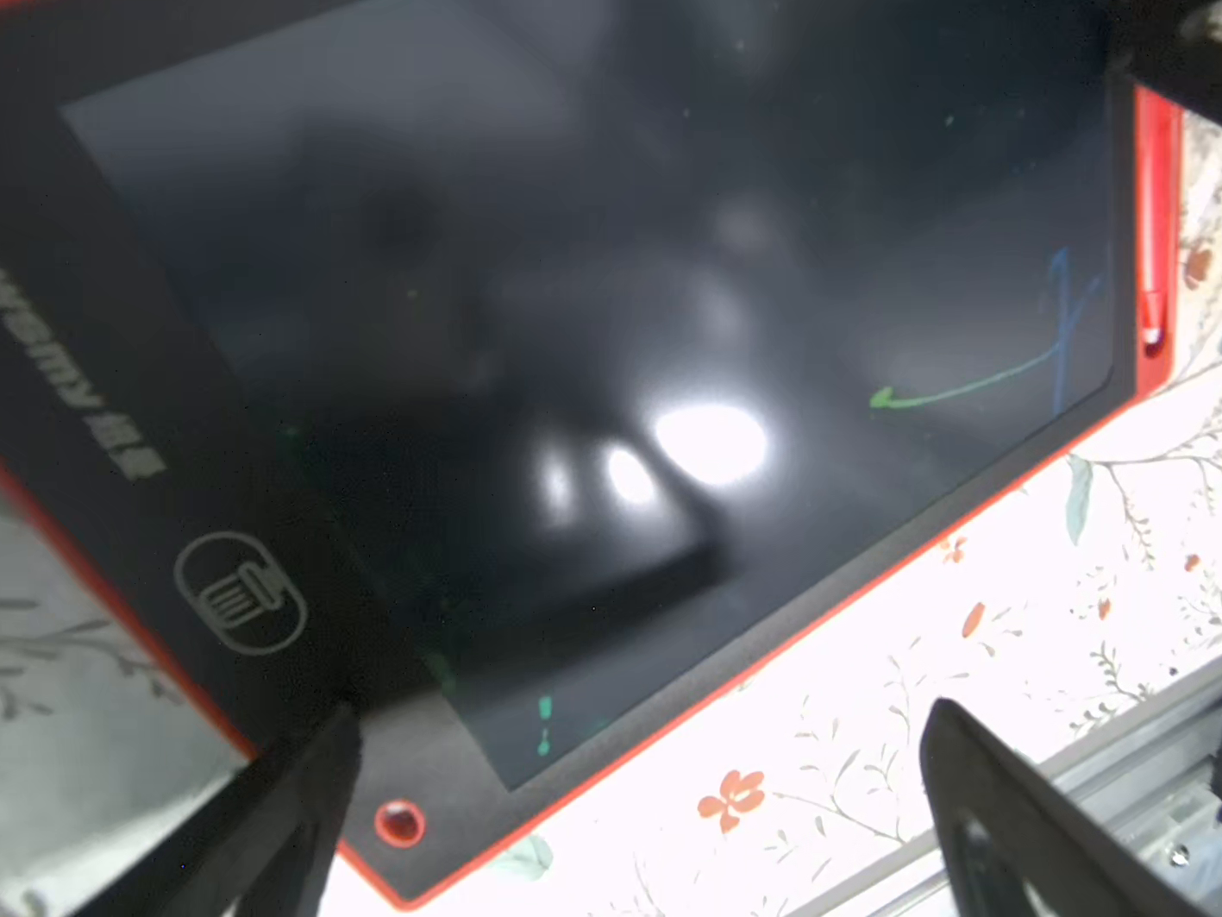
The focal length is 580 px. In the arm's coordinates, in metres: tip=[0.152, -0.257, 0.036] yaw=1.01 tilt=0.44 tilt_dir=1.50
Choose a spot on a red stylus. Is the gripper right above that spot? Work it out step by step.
Red stylus: at (1156, 176)
Spot straight below the gripper: (598, 652)
Error right in the picture ≈ 0.142 m
Error up in the picture ≈ 0.084 m
Picture right, in the arm's axes = (cos(yaw), sin(yaw)) = (cos(1.01), sin(1.01)) = (0.532, 0.847)
Picture up, in the arm's axes = (-sin(yaw), cos(yaw)) = (-0.847, 0.532)
Move = error right * picture right + error up * picture up = 0.142 * (0.532, 0.847) + 0.084 * (-0.847, 0.532) = (0.004, 0.165) m
Target = tip + move = (0.152, -0.257) + (0.004, 0.165) = (0.156, -0.092) m
Length of the move = sqrt(0.004^2 + 0.165^2) = 0.165 m
Lined up (within 0.02 m)? 0.165 >= 0.02, so no
